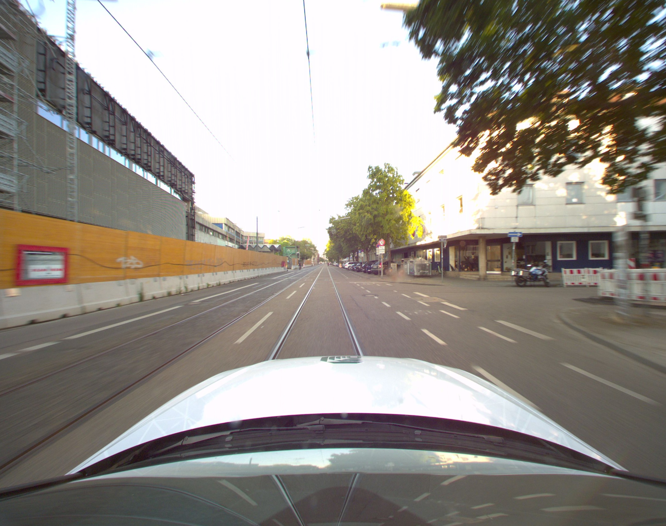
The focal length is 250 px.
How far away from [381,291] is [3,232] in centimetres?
1272

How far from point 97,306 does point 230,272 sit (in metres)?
12.8

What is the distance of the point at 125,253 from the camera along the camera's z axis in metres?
10.3

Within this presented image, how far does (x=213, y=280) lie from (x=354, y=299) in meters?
12.2

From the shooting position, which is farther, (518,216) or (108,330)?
(518,216)

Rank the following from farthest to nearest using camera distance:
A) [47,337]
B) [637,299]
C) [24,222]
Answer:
[637,299] > [24,222] > [47,337]

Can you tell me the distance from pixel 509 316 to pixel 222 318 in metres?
7.88

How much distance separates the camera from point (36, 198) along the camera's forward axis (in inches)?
723

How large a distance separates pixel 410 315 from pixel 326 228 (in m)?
33.6

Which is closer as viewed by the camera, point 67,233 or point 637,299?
point 67,233

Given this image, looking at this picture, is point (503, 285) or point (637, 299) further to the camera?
point (503, 285)

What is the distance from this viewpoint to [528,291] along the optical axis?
1211 cm

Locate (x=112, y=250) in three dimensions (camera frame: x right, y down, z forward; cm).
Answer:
(-871, -41, 963)

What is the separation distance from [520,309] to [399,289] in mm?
6294

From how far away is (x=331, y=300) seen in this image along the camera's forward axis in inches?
399

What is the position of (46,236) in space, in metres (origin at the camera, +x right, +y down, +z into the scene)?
(-8.55, -0.72, 7.33)

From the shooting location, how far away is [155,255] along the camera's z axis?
1204 cm

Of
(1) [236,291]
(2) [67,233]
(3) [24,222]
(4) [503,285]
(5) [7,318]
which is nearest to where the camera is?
(5) [7,318]

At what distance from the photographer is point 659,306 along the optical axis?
7.21 metres

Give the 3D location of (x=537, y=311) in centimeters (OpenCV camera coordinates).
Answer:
(592, 146, 739)

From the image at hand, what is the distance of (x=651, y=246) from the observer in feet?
58.6

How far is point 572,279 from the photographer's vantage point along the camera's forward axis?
1443 cm

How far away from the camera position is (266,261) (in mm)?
34608
